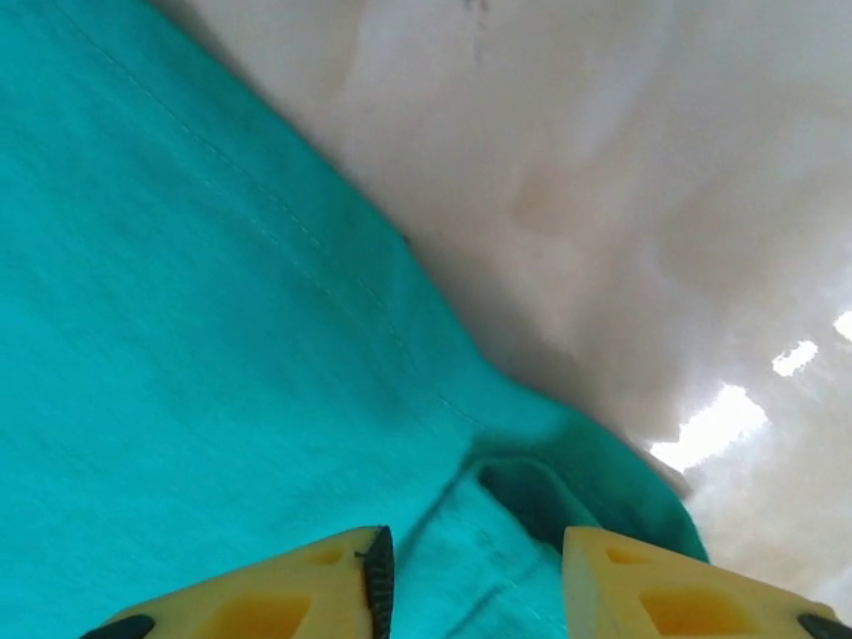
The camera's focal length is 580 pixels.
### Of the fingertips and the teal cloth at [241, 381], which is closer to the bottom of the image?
The fingertips are nearer the bottom of the image than the teal cloth at [241, 381].

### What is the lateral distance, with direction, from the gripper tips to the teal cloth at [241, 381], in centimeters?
About 4.8 cm to the left.

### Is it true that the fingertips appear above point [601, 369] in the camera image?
No.

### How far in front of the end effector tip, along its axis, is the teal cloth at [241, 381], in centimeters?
3.5 cm from the fingertips.

